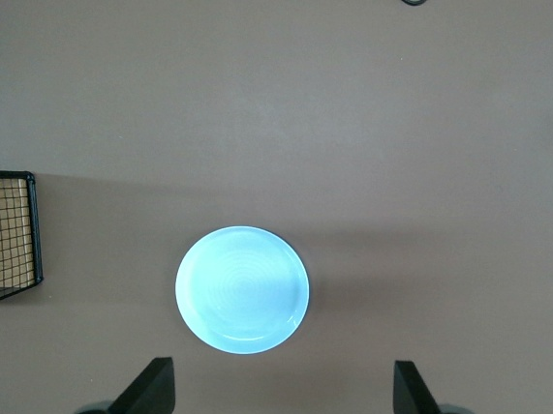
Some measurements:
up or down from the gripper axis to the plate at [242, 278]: Down.
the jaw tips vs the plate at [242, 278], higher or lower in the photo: Lower.
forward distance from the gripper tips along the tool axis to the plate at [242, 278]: 14.6 in.
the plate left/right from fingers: 3.4 in left.
